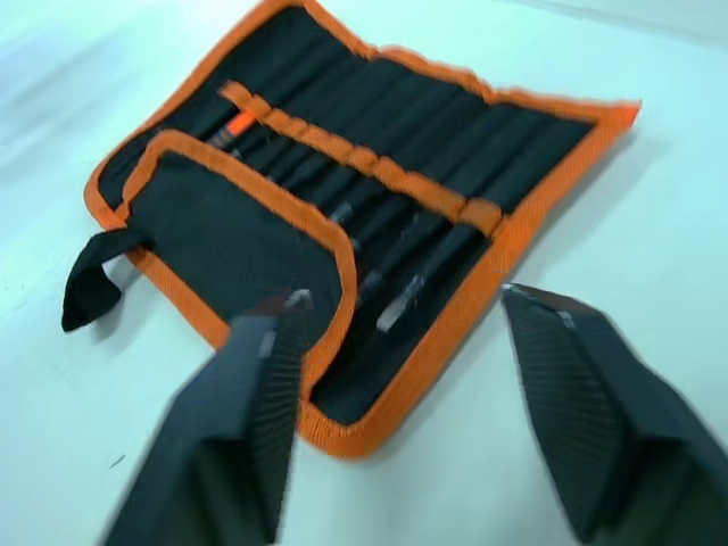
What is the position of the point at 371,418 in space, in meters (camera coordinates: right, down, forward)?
(0.003, 0.048, 0.141)

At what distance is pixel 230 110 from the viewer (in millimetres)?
238

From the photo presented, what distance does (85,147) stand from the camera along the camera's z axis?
27.0cm

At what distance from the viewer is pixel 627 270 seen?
14.9 cm

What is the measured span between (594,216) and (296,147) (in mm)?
134

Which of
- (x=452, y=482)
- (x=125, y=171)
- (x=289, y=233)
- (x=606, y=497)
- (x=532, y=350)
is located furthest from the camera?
(x=125, y=171)

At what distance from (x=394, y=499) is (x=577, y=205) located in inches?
4.84

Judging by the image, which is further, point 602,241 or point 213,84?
point 213,84

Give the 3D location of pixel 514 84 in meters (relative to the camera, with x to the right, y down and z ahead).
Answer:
(0.073, -0.089, 0.213)

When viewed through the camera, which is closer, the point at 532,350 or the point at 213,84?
the point at 532,350

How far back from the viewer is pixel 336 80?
0.23 m

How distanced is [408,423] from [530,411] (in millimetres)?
61

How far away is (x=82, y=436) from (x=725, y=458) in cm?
19.0

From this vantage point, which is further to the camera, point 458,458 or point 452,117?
point 452,117

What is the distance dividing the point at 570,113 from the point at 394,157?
0.246ft

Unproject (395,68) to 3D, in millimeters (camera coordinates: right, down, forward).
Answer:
(17, -103, 230)

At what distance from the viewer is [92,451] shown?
160mm

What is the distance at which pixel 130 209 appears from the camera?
0.723ft

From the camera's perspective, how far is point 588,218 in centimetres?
16.4

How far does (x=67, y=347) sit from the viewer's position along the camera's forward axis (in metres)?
0.19

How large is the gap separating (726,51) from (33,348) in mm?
333

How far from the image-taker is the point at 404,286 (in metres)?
0.16

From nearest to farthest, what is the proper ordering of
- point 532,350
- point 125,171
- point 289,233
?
point 532,350, point 289,233, point 125,171
